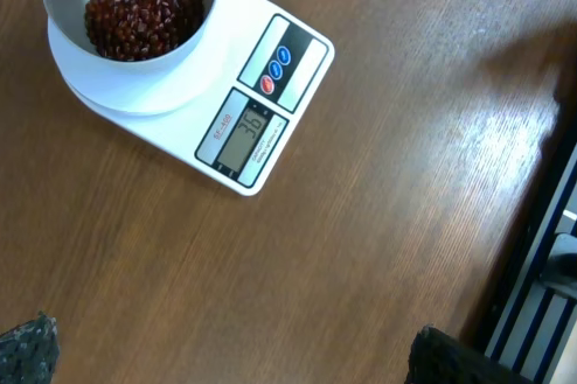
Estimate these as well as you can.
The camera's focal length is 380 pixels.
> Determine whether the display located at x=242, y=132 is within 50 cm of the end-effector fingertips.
yes
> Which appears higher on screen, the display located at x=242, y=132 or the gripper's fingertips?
the display located at x=242, y=132
